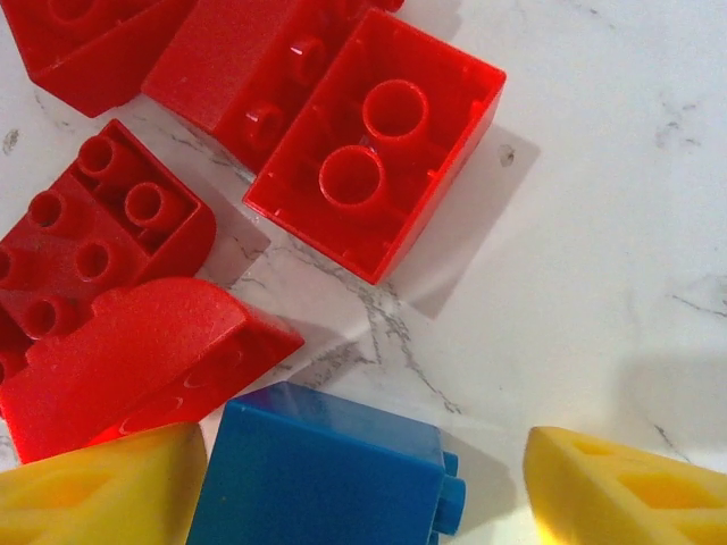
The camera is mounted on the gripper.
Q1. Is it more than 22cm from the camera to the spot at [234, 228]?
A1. No

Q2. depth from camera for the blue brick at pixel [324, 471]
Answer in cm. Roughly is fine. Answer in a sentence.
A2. It's about 7cm away.

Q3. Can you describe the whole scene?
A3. Red toy building bricks are grouped on the left and top of a white surface with grey marble-like veins, and one of them lies with its hollow underside facing up. A blue brick lies on its side at the bottom, between two blurry yellow gripper fingers. The right side of the surface is mostly empty, apart from some soft shadows.

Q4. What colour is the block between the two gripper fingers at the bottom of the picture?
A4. Blue

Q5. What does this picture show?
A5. Several red toy building bricks and one blue one lie on a white marble-patterned surface, with two yellow gripper fingers at the bottom edge.

